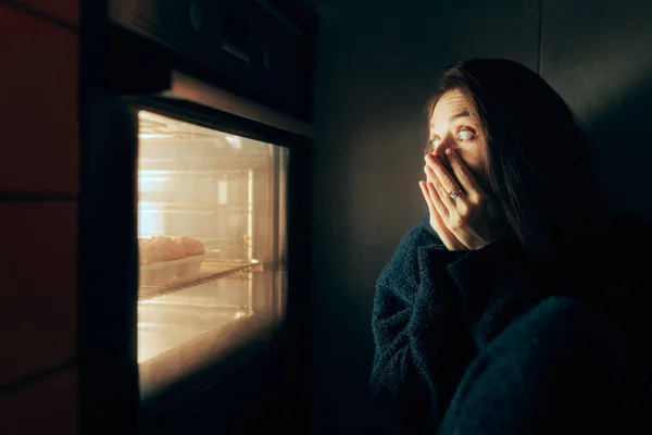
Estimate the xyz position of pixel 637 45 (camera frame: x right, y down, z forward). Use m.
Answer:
(0.71, -0.39, 1.09)

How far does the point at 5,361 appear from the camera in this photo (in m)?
0.53

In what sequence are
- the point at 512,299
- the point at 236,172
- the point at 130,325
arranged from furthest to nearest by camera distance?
the point at 236,172 → the point at 512,299 → the point at 130,325

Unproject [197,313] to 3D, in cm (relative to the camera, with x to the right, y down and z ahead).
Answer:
(-29, 22, 109)

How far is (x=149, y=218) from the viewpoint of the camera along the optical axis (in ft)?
3.64

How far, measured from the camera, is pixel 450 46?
1.24 metres

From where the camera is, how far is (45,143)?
57 cm

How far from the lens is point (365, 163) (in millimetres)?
1320

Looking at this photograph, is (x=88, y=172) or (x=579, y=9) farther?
(x=579, y=9)

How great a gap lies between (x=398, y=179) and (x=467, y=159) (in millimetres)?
310

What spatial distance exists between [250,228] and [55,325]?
607 millimetres

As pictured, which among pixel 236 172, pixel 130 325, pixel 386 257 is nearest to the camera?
pixel 130 325

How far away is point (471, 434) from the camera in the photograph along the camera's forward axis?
26.5 inches

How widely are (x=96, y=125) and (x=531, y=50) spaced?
102 cm

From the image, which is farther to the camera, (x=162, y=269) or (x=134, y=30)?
(x=162, y=269)

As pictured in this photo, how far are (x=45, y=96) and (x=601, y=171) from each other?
1.13 metres

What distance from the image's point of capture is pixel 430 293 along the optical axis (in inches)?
37.4

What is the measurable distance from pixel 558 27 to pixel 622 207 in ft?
1.49

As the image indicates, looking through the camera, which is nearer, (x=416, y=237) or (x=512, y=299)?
(x=512, y=299)

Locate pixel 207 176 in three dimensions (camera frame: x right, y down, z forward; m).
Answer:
(-0.27, -0.09, 1.11)

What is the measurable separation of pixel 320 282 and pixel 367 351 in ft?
0.76

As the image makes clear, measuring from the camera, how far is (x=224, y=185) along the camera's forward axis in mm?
1155

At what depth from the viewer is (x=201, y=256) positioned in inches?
41.0
